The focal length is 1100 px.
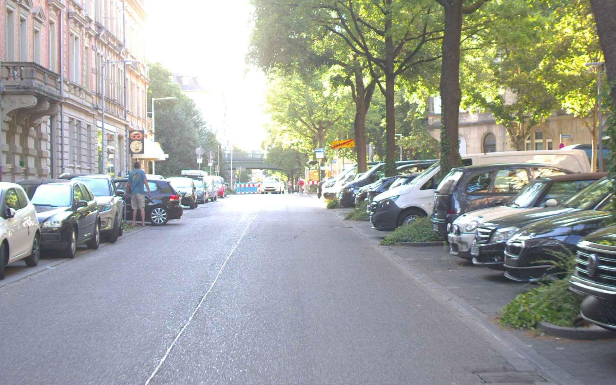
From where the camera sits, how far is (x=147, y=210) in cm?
3357

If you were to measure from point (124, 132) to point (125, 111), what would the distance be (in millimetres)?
1330

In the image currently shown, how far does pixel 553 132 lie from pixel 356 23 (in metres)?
33.0

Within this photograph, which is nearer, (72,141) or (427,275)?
(427,275)

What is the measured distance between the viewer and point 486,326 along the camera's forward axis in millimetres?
11131

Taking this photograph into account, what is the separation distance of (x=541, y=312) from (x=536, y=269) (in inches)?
82.6

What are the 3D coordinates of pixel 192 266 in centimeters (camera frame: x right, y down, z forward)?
(-188, 128, 1818)

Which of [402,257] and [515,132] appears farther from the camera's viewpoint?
[515,132]

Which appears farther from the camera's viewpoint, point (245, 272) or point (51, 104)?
point (51, 104)

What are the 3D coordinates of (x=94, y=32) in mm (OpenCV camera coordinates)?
(-10074, -7379, 52469)

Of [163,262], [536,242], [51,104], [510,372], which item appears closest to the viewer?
[510,372]

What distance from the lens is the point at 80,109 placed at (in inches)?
1905

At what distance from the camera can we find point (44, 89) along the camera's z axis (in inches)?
1431

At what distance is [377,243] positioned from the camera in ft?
78.5

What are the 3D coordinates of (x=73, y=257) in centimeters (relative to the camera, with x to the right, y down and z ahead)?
(-441, 129, 2086)

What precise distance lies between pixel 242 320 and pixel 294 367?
108 inches

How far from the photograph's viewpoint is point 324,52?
4407 cm

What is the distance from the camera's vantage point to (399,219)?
24.7 m

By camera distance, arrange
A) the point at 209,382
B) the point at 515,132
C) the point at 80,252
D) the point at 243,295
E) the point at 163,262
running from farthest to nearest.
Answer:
the point at 515,132
the point at 80,252
the point at 163,262
the point at 243,295
the point at 209,382

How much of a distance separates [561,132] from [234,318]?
56405 mm

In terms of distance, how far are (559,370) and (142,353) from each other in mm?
3454

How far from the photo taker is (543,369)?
28.6 feet

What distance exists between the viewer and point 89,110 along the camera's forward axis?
50.7m
